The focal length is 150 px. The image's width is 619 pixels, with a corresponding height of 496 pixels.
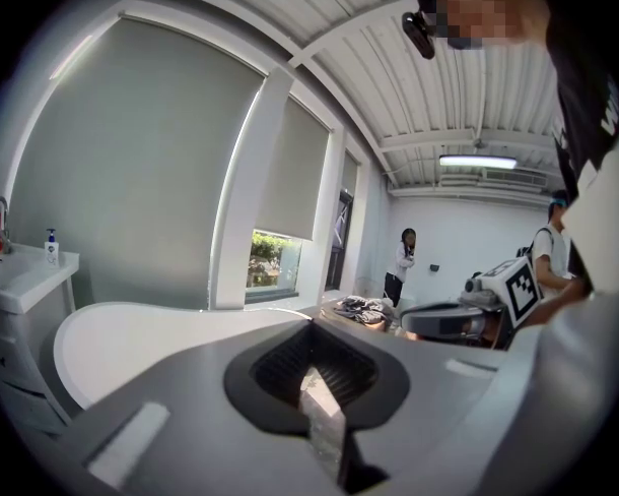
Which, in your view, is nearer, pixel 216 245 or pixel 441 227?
pixel 216 245

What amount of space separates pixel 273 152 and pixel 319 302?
4.943ft

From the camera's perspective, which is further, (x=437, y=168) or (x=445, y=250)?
(x=445, y=250)

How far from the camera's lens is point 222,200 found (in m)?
0.93

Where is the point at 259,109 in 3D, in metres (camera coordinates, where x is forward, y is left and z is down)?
(0.858, 0.366, -1.018)

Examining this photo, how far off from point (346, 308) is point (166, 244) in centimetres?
135.5

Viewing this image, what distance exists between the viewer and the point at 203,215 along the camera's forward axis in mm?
865

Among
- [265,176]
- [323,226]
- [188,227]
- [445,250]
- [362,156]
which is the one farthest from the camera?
[445,250]

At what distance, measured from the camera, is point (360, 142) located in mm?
1864

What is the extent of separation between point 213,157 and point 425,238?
3515 mm

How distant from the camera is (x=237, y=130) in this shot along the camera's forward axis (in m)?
0.91

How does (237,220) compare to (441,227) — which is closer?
(237,220)

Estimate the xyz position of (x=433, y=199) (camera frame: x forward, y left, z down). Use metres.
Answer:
(2.572, -2.563, -0.989)

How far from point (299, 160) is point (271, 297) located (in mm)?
1396

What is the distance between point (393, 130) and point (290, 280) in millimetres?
2483

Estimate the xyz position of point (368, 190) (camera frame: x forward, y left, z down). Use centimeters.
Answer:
(218.4, -91.4, -88.2)

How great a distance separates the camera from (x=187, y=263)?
819 millimetres

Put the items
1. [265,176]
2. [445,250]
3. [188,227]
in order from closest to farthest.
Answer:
[188,227] < [265,176] < [445,250]

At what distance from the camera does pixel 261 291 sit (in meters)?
1.48

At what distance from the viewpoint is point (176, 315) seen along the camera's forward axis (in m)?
0.62

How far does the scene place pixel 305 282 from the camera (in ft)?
5.47

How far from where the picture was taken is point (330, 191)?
5.174 feet

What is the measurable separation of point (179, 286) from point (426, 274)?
142.78 inches
